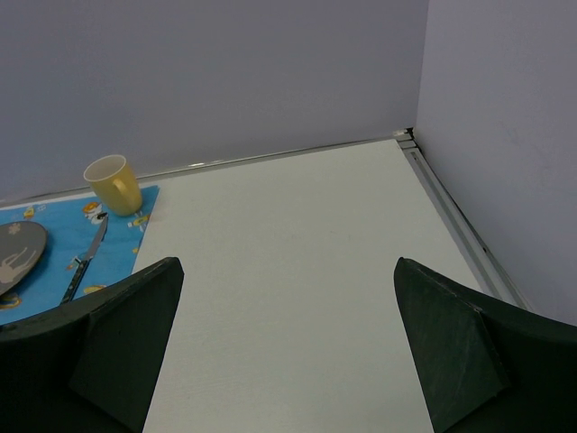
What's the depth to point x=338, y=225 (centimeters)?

60.1 centimetres

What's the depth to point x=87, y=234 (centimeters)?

68.2 centimetres

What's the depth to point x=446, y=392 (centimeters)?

9.8 centimetres

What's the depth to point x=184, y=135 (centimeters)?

75.3 centimetres

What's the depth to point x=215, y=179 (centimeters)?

74.8 centimetres

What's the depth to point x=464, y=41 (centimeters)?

51.9 centimetres

